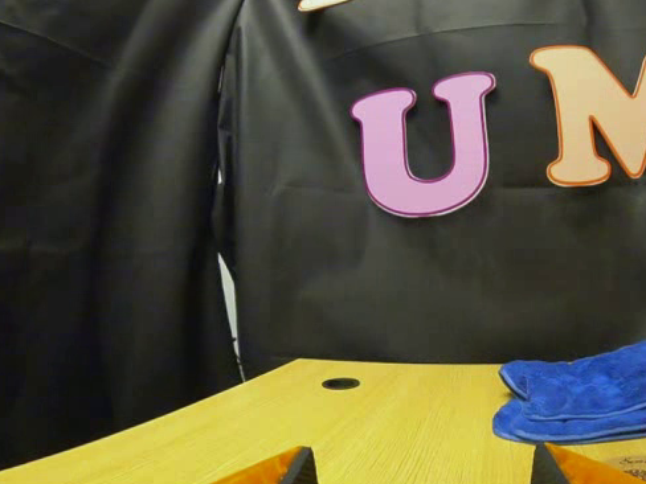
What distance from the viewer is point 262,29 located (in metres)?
0.93

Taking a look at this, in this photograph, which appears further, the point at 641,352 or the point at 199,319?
the point at 199,319

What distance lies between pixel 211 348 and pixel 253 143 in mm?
506

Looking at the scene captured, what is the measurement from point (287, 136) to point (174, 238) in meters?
0.34

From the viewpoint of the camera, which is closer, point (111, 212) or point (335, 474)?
point (335, 474)

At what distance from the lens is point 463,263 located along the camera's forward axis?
0.72 m

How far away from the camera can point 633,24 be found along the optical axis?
0.59 m

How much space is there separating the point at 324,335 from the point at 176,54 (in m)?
0.80

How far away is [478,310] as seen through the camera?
704mm

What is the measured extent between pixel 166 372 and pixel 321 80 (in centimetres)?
77.1

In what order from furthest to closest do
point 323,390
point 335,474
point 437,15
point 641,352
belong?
point 437,15
point 323,390
point 641,352
point 335,474

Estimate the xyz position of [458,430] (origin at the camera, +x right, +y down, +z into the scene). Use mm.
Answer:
(130, 220, 377)

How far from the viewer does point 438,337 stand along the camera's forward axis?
730 millimetres

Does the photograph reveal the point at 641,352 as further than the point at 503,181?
No

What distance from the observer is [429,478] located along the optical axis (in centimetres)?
28.6

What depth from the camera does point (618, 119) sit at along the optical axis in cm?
59.7

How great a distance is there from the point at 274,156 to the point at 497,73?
49.1cm

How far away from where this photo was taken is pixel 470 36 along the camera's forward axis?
735mm

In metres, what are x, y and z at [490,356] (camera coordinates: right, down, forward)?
(0.292, 0.234, 0.686)

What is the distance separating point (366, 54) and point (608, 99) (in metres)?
0.51

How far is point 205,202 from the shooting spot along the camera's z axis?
91.2 centimetres

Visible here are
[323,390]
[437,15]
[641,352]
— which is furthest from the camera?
[437,15]

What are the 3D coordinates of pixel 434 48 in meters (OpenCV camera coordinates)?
(0.205, -0.459, 0.770)
